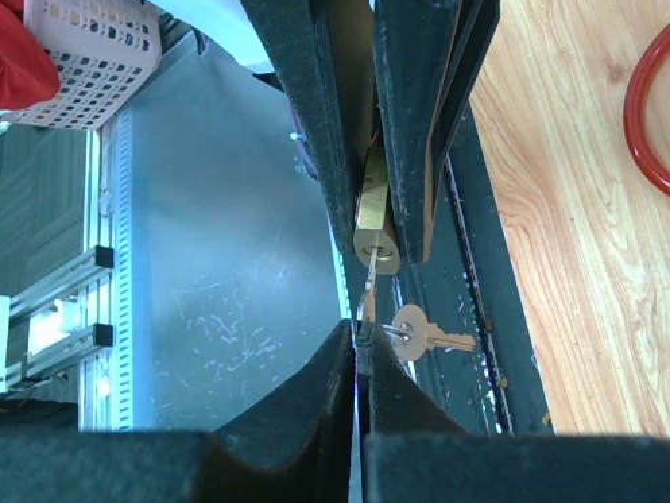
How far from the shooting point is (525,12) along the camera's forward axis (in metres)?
0.474

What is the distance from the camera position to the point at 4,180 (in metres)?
3.511

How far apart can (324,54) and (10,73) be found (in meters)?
0.699

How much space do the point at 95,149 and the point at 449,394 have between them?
71.6 centimetres

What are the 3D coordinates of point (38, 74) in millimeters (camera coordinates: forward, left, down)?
(707, 344, -206)

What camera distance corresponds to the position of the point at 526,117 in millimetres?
453

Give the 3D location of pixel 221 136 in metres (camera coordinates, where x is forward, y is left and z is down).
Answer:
(0.718, 0.135, -0.139)

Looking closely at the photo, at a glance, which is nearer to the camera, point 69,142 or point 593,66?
point 593,66

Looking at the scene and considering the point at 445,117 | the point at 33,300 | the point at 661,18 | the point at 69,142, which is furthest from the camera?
the point at 69,142

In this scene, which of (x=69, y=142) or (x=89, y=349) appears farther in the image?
(x=69, y=142)

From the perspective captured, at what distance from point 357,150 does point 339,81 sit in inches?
0.87

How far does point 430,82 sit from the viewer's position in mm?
123

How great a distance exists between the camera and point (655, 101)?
388 millimetres

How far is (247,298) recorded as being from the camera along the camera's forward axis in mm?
620

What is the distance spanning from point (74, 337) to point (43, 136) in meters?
2.847

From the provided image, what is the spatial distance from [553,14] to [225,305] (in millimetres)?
429

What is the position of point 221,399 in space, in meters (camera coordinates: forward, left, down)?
(0.613, 0.116, 0.154)

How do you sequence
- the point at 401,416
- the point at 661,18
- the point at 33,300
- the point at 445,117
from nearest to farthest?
the point at 401,416 < the point at 445,117 < the point at 661,18 < the point at 33,300

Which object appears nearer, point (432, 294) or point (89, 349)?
point (432, 294)

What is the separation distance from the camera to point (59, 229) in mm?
2891

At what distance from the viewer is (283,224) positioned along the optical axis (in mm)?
610

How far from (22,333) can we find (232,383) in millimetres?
507

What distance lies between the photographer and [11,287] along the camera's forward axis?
3109 mm
